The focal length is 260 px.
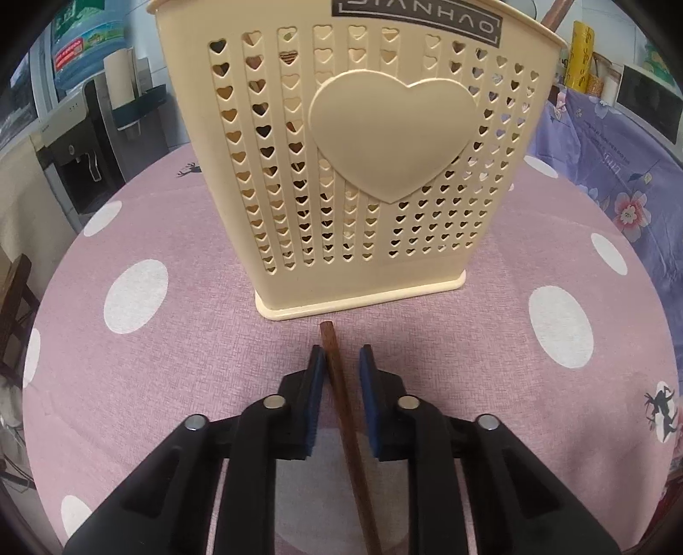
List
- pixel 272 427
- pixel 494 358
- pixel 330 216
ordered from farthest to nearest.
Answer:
pixel 494 358, pixel 330 216, pixel 272 427

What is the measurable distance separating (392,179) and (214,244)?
0.496 ft

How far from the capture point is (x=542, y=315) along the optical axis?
0.143m

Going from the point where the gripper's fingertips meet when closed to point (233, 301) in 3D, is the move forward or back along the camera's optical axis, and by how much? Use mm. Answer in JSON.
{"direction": "forward", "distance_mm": 21}

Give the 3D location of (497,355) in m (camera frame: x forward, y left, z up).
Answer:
(0.129, -0.090, -0.040)

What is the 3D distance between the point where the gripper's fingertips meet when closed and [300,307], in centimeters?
3.5

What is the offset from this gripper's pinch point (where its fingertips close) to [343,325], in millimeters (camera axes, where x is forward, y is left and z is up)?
(12, -1, 14)

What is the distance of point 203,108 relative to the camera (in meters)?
0.052

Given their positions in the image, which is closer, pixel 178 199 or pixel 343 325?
pixel 343 325

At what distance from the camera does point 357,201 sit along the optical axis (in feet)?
0.303

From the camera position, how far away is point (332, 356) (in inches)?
5.03

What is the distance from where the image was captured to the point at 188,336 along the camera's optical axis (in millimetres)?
136

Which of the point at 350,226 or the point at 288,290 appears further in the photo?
the point at 288,290

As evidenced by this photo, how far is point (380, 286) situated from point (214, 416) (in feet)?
0.368

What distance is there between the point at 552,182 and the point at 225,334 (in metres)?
0.448

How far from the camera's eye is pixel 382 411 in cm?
7.7

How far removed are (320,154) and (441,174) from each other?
46 millimetres

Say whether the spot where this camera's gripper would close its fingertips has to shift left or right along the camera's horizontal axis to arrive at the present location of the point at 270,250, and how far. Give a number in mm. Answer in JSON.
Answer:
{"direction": "left", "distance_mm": 29}

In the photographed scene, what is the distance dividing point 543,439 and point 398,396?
10.4 centimetres

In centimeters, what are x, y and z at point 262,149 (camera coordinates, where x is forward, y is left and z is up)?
(6.9, 2.4, 4.1)

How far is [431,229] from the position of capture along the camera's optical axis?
0.375 feet

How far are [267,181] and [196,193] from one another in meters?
0.210

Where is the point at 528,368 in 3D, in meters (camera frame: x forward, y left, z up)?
(0.121, -0.110, -0.049)

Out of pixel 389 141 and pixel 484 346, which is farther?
pixel 484 346

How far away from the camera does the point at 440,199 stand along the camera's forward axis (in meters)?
0.102

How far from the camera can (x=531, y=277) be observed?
163 mm

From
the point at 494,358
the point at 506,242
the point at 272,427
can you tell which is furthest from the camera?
the point at 506,242
